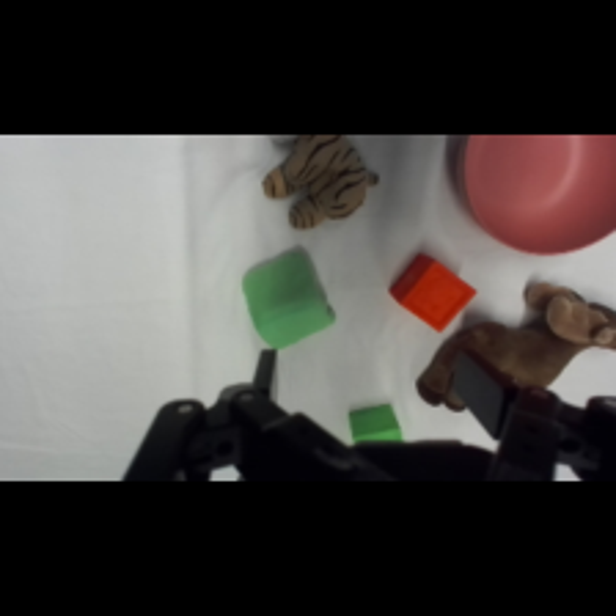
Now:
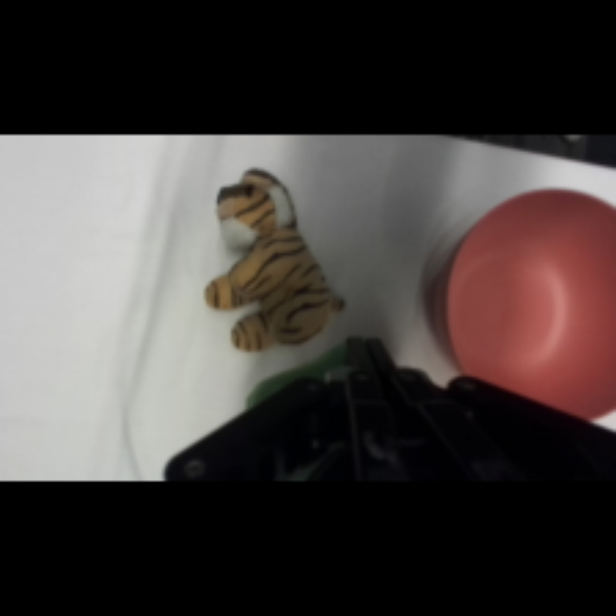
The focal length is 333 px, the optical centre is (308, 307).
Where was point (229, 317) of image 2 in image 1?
[285, 203]
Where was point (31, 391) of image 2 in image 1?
[156, 279]
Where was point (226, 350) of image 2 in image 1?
[286, 231]
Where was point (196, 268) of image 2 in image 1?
[251, 165]
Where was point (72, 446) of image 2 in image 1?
[193, 312]
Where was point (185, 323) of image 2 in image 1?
[252, 213]
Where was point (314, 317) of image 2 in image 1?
[355, 193]
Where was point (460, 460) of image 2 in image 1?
on the gripper
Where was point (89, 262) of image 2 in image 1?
[168, 174]
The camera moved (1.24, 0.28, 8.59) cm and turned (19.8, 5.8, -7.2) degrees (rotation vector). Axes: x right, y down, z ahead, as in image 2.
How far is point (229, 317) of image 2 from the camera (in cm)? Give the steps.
Same point in image 1: (285, 203)
Lens distortion: small
Corrected for the turn = (285, 203) rotated by (-19.8, -5.8, 7.2) degrees = (258, 317)
Shift in x = 258 - 229 = 29 px
Pixels from centre = 258 - 308 = -50 px
Depth = (focal length * move right - pixels from centre * move ahead) / shift = (333 * 1.24 - (-50) * 8.59) / 29 = (412.92 - (-429.5)) / 29 = 842.42 / 29 = 29.0 cm
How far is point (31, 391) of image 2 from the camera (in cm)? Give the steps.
Same point in image 1: (156, 279)
Lens distortion: small
Corrected for the turn = (156, 279) rotated by (-19.8, -5.8, 7.2) degrees = (107, 375)
Shift in x = 107 - 31 = 76 px
Pixels from centre = 107 - 308 = -201 px
Depth = (focal length * move right - pixels from centre * move ahead) / shift = (333 * 1.24 - (-201) * 8.59) / 76 = (412.92 - (-1726.59)) / 76 = 2139.51 / 76 = 28.2 cm
